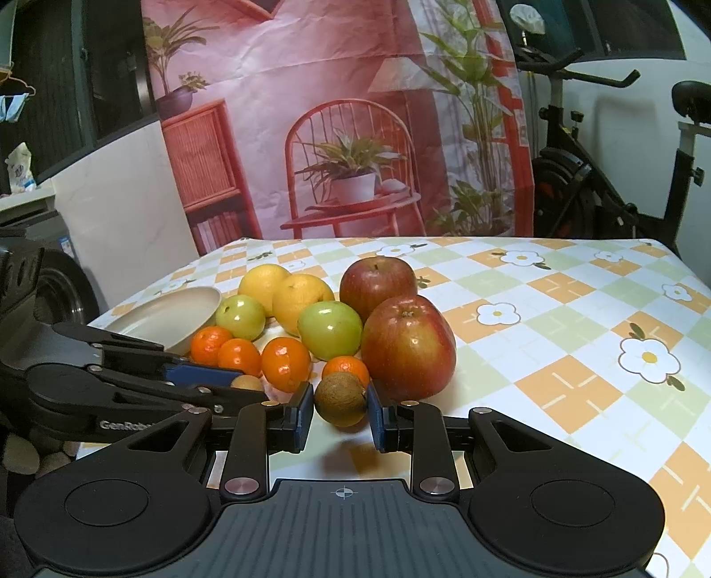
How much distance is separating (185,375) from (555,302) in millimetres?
309

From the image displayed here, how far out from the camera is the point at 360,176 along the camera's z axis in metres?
0.97

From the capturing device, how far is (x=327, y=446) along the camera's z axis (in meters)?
0.18

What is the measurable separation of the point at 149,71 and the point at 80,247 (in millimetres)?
828

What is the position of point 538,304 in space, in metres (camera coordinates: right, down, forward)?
(0.179, -0.006, 0.262)

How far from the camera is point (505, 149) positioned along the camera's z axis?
99.9cm

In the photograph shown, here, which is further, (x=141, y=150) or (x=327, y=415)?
(x=141, y=150)

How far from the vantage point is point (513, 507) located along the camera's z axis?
47 mm

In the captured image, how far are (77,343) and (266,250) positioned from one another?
47.5 cm

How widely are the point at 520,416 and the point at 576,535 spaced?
0.15 meters

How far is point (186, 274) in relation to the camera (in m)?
0.61

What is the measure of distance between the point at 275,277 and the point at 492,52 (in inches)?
47.06

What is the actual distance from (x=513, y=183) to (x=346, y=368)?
1.19 m

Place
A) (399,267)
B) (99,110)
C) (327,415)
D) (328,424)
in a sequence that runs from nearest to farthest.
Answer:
1. (327,415)
2. (328,424)
3. (399,267)
4. (99,110)

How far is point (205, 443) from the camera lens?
81 millimetres

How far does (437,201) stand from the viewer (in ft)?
3.44

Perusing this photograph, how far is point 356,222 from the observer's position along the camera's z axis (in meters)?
1.03

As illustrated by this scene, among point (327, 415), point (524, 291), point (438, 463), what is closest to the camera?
point (438, 463)

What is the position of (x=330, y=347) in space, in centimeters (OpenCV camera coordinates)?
(-0.7, 2.6, 23.6)

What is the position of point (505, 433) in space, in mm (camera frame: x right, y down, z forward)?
(45, 34, 79)

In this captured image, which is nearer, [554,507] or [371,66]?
[554,507]

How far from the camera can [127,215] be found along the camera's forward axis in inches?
43.88
